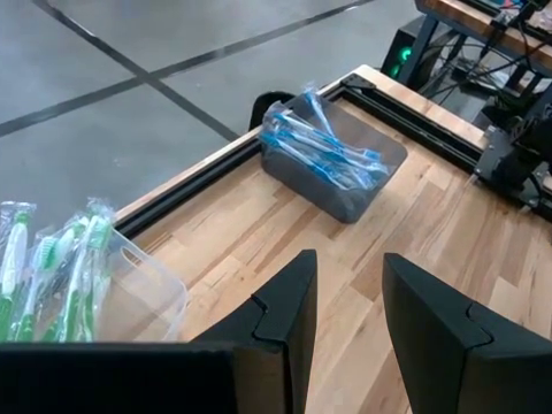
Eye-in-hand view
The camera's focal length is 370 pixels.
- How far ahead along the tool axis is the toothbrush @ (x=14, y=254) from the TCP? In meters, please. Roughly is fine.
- roughly 0.18 m
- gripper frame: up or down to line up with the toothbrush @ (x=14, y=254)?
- down
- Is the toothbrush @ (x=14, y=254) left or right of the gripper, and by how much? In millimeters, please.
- left by 261 mm
